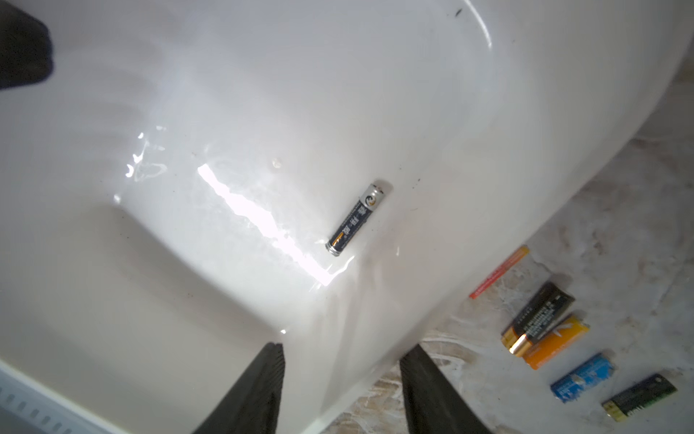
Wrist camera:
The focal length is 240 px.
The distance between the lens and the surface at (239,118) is 130 mm.
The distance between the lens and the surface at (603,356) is 172 mm.
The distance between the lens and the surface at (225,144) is 134 mm.
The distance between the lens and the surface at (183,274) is 162 mm.
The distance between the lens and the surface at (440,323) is 172 mm.
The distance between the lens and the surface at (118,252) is 152 mm.
